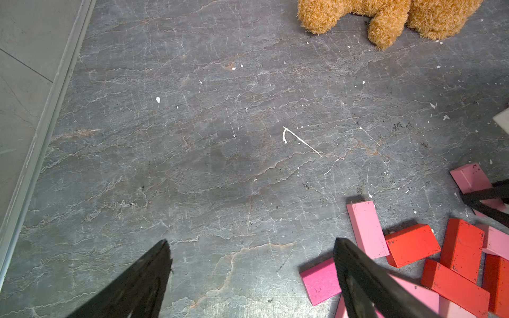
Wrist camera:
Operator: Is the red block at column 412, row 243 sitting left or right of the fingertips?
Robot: Right
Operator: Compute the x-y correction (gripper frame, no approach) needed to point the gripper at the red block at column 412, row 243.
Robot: 18.7 centimetres right and 9.7 centimetres down
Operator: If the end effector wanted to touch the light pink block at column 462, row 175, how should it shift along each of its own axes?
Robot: 27.3 centimetres right, 4.3 centimetres down and 13.3 centimetres forward
